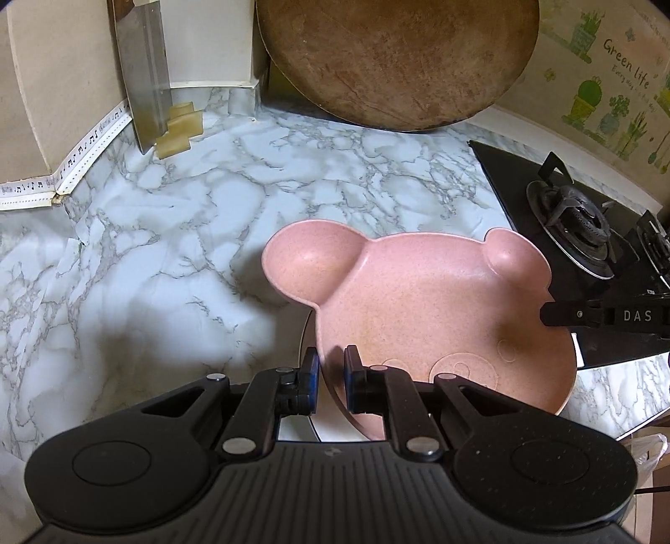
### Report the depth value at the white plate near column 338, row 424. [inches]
about 7 in

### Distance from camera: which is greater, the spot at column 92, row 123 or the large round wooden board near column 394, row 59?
the large round wooden board near column 394, row 59

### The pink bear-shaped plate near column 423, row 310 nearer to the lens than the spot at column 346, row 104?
yep

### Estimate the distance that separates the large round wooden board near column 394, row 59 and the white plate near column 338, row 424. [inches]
about 16 in

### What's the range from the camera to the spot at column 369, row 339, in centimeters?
about 19 cm

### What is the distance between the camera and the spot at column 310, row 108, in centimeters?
about 45 cm

